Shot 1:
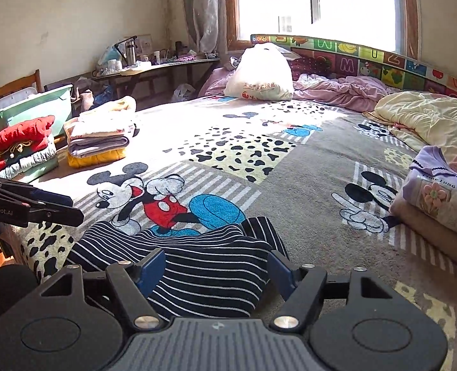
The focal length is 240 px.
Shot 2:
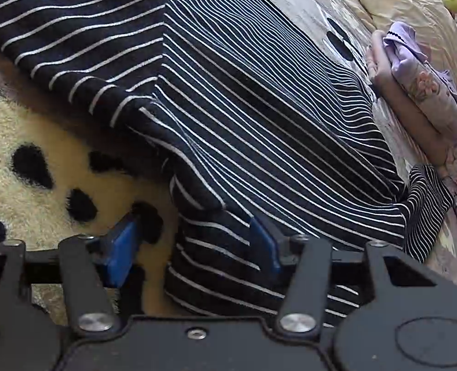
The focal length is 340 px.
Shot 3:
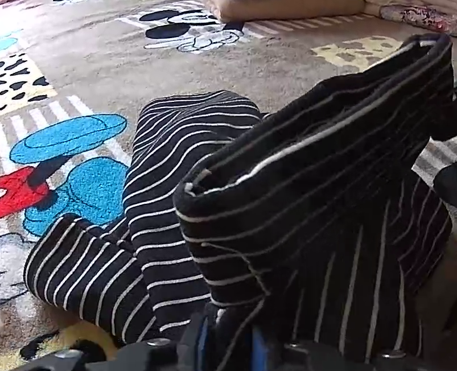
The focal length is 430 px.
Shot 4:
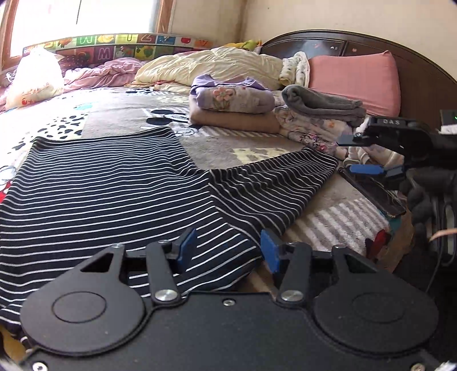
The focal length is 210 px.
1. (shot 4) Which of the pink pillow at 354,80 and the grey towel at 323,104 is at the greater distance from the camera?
Out of the pink pillow at 354,80 and the grey towel at 323,104, the one further from the camera is the pink pillow.
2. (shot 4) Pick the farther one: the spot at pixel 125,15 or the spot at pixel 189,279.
Comparing the spot at pixel 125,15 with the spot at pixel 189,279, the object at greater depth is the spot at pixel 125,15.
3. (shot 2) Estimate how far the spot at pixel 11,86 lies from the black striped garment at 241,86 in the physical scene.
The vector from the black striped garment at 241,86 to the spot at pixel 11,86 has a length of 158 mm.
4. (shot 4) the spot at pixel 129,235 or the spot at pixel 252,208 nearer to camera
When the spot at pixel 129,235 and the spot at pixel 252,208 are compared by distance to the camera, the closer is the spot at pixel 129,235.
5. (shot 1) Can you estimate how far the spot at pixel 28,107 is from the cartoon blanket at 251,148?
The spot at pixel 28,107 lies at a distance from the cartoon blanket at 251,148 of about 1262 mm.
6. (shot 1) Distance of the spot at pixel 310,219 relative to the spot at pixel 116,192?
Taking depth into account, the spot at pixel 116,192 and the spot at pixel 310,219 are 381 mm apart.
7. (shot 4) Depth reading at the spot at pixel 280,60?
From where the picture was taken, the spot at pixel 280,60 is about 1074 mm away.
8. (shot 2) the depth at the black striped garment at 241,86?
The black striped garment at 241,86 has a depth from the camera of 241 mm.
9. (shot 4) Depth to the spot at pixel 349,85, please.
The range from the camera to the spot at pixel 349,85 is 804 mm.
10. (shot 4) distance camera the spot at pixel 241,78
The camera depth at the spot at pixel 241,78 is 894 mm.
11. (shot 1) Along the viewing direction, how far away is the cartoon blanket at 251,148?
The camera is separated from the cartoon blanket at 251,148 by 616 mm.
